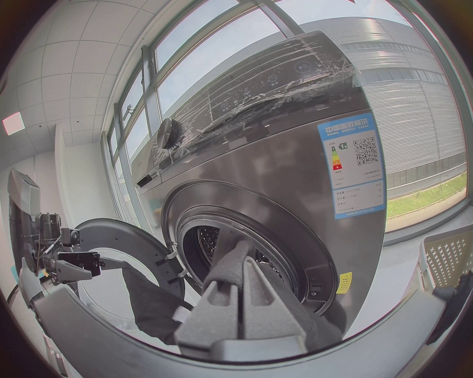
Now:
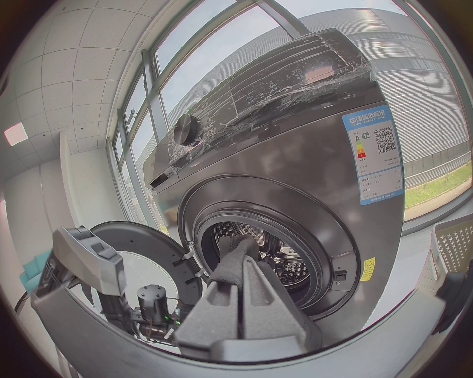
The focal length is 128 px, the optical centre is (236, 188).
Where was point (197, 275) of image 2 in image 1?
[180, 275]
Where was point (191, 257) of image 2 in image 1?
[174, 257]
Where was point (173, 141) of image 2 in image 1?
[157, 144]
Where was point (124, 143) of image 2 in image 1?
[118, 139]
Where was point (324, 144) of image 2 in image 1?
[296, 155]
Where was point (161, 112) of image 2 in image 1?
[157, 110]
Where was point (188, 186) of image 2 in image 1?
[170, 189]
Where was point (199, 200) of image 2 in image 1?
[180, 203]
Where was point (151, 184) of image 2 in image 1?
[138, 183]
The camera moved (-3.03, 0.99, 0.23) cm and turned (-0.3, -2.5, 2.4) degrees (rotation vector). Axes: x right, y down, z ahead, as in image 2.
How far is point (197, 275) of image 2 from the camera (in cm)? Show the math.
In image 1: (180, 275)
Lens distortion: too large to triangulate
Estimated depth: about 35.8 cm
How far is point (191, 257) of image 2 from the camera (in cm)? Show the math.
In image 1: (174, 257)
Lens distortion: too large to triangulate
Estimated depth: about 36.8 cm
